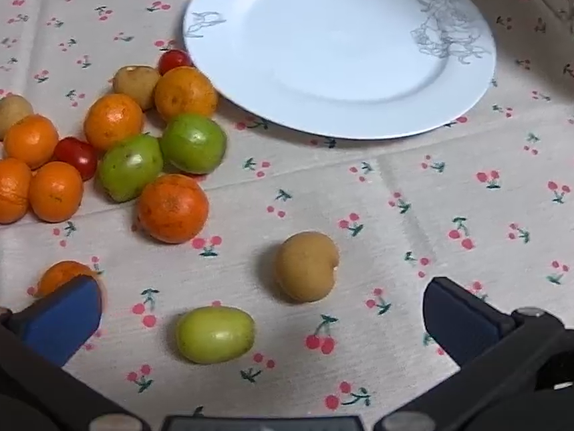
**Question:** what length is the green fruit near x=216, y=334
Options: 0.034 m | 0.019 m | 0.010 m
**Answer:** 0.034 m

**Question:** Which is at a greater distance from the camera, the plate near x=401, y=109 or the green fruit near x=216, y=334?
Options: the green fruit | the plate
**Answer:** the plate

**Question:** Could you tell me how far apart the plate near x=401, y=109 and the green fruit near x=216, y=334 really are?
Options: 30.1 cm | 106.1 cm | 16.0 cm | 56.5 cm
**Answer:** 16.0 cm

